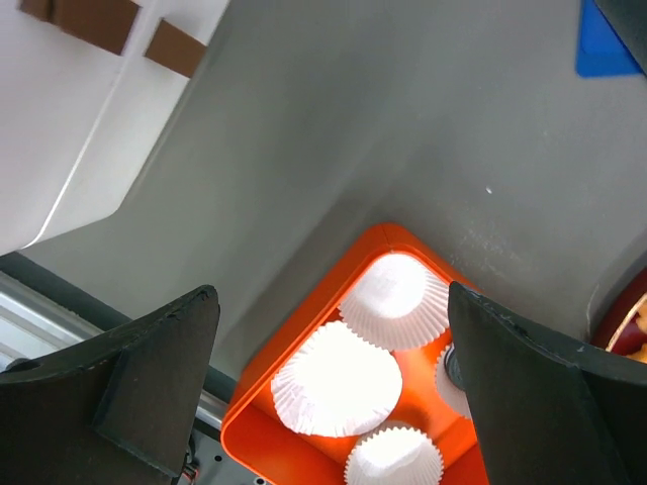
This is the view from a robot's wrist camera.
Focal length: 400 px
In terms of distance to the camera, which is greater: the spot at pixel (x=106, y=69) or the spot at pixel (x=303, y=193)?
the spot at pixel (x=303, y=193)

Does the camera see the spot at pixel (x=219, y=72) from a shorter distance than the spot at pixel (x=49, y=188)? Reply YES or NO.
NO

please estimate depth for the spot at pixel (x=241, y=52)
~0.246m

